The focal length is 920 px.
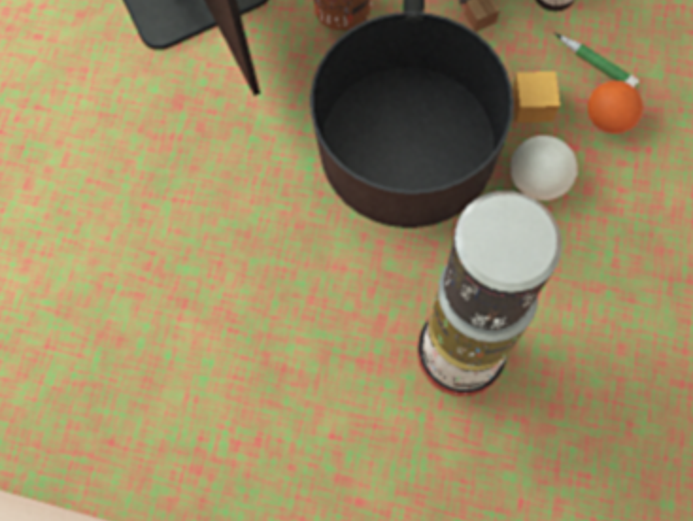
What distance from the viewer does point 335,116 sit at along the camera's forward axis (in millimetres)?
1024

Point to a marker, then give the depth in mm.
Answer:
(599,61), 1022 mm

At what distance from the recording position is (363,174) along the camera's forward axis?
1003 mm

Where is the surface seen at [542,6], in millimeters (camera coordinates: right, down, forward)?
(227, -294, 1055)

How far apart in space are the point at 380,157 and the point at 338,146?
0.156 ft

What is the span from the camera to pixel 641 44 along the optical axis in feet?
3.417

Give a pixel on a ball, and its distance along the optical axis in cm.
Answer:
[542, 168], 93.6 cm

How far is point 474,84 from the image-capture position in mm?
1002

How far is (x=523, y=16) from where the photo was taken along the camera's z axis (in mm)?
1056

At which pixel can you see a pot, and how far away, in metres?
[410, 102], 1.025 metres

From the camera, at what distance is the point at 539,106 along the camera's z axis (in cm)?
98.0

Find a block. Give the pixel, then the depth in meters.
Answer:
(535, 97), 0.983 meters

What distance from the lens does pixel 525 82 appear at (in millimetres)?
988

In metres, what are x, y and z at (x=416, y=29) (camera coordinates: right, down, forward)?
(0.074, -0.244, 0.959)

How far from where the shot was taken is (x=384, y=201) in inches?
35.94
